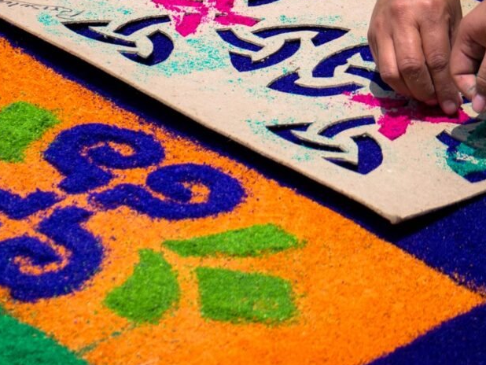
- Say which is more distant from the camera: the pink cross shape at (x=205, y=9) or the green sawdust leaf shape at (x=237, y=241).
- the pink cross shape
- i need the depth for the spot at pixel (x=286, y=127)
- about 1.46 meters
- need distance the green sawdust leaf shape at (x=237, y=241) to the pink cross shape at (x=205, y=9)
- about 0.33 meters
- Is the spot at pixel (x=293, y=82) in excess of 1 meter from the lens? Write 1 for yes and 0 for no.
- 1
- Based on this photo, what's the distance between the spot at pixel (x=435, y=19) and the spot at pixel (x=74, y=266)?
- about 0.39 meters
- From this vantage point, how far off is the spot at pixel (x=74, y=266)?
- about 1.33 meters
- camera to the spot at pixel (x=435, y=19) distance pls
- about 1.42 meters
